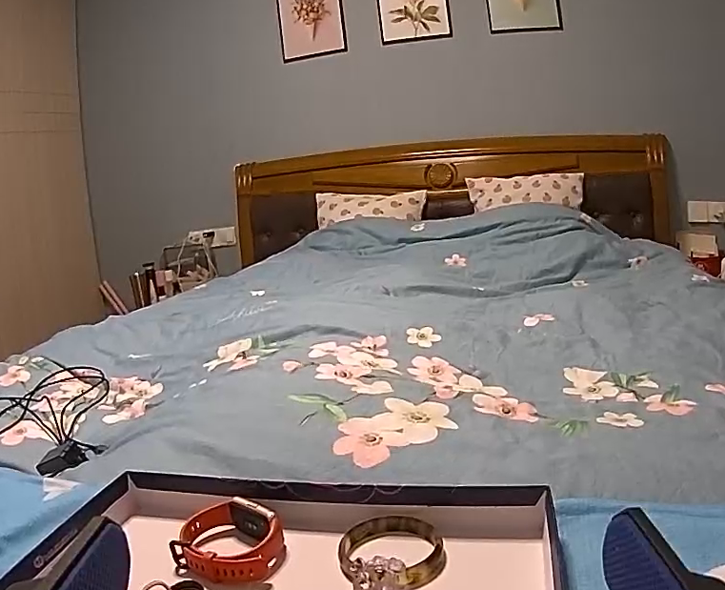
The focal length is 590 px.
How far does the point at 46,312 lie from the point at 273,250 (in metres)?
1.186

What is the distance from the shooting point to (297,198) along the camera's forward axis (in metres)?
2.423

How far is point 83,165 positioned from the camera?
110.51 inches

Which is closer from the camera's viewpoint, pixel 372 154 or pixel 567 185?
pixel 567 185

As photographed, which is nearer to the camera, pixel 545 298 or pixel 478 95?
pixel 545 298

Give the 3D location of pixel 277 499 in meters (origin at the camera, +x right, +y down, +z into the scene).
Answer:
(-0.056, 0.133, 0.363)

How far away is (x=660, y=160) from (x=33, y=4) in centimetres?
297.9

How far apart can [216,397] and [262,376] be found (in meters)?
0.072

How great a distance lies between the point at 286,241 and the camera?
2454mm

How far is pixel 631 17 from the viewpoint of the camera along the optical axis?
78.44 inches

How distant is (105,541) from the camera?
95 millimetres

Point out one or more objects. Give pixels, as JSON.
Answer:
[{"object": "glossy bangle", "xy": [394, 550]}]

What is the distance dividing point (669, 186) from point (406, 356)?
5.701ft

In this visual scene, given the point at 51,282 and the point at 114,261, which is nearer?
the point at 51,282

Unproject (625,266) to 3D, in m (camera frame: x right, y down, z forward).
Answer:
(0.798, -0.101, 1.659)

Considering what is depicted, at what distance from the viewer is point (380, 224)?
82.85 inches

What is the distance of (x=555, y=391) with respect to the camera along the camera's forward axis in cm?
81.1

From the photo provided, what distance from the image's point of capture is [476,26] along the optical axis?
2.180m
